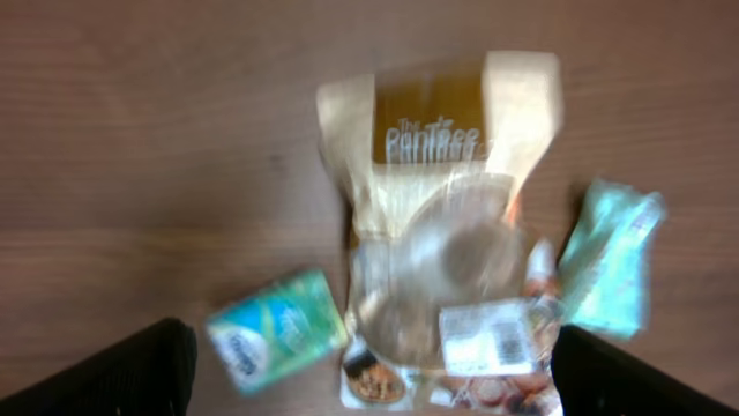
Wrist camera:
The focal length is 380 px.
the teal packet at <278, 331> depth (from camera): 23 cm
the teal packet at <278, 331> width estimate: 7 cm
